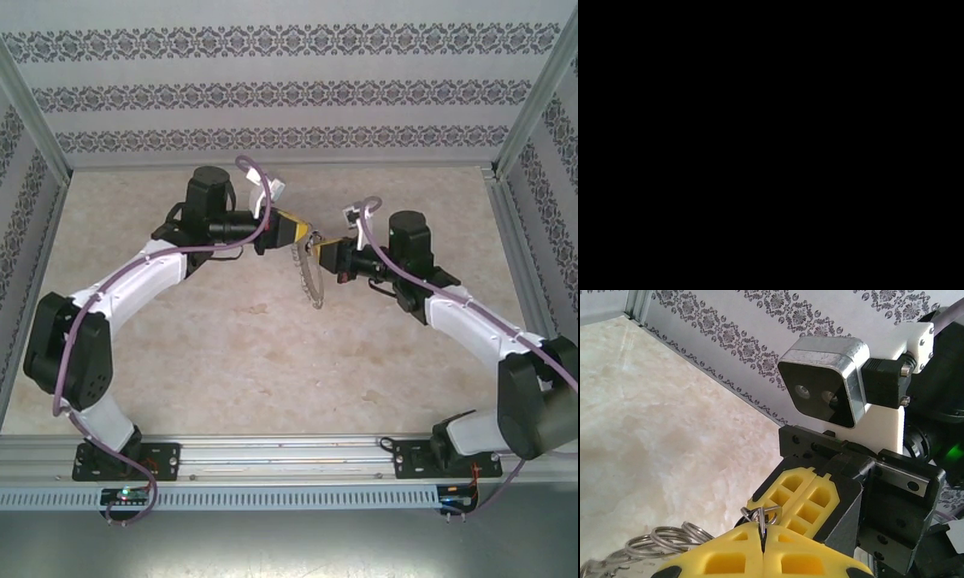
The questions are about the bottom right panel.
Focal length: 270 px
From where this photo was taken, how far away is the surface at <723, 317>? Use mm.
638 millimeters
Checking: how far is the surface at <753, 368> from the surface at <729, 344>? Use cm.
8.3 centimeters
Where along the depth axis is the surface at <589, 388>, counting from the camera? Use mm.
413 millimeters
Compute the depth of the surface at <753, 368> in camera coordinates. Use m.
0.683 meters
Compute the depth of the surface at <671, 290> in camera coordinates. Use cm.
63.4 centimeters
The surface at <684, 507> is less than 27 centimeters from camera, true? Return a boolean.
false
